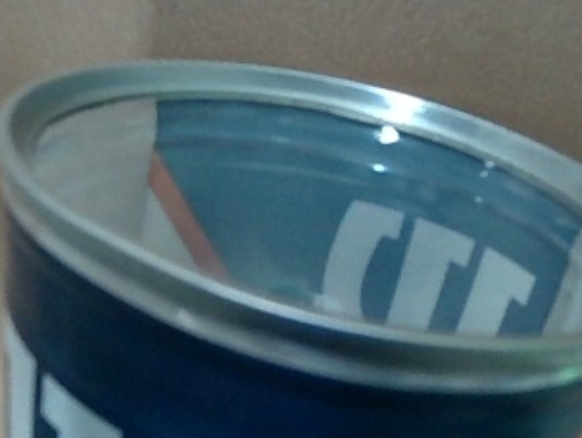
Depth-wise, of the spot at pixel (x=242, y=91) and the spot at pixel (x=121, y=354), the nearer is the spot at pixel (x=121, y=354).
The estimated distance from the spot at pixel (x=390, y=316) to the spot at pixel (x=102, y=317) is 0.062 m.
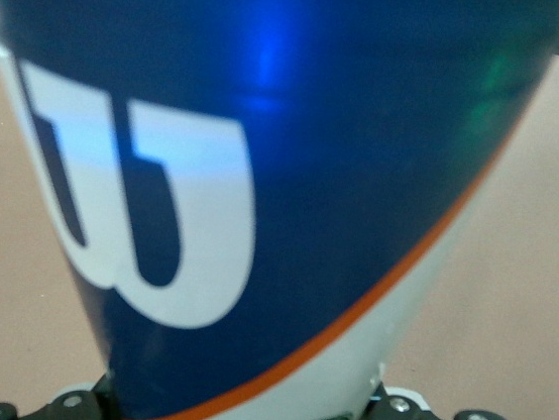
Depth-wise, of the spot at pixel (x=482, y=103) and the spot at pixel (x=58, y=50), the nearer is the spot at pixel (x=58, y=50).
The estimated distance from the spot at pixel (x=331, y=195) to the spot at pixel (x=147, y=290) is 0.035 m.
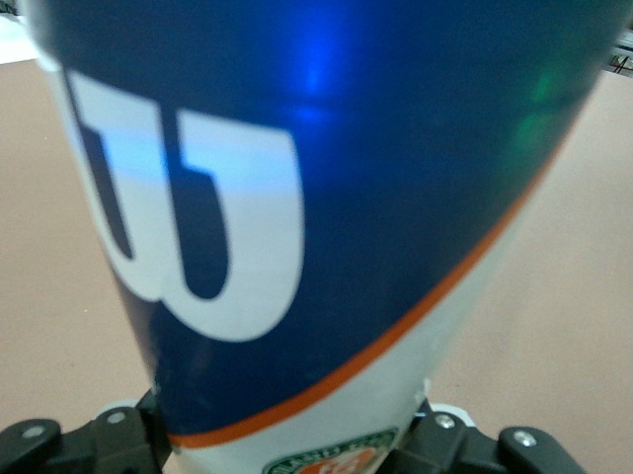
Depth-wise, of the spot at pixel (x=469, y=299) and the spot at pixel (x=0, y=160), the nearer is the spot at pixel (x=469, y=299).
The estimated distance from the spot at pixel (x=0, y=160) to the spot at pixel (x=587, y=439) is 0.468 m.
